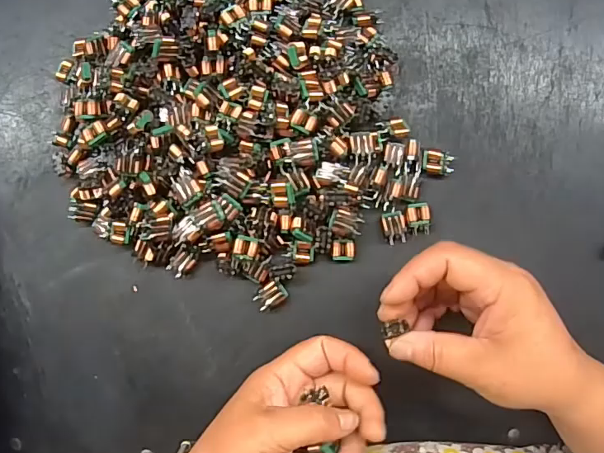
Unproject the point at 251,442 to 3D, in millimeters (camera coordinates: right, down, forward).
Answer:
(-25, 108, 238)

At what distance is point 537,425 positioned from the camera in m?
0.319

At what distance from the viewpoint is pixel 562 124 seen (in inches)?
12.45

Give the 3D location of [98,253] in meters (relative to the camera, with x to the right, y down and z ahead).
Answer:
(-0.137, 0.015, 0.322)

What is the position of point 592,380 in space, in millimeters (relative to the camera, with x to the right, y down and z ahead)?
(161, 78, 236)

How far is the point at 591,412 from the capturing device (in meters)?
0.236

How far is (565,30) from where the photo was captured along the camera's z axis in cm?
31.7

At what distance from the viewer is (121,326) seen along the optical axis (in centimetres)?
32.1

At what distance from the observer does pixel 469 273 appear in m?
0.243

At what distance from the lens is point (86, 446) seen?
0.321 meters

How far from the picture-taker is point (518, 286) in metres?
0.236

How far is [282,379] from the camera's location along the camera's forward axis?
0.277 meters
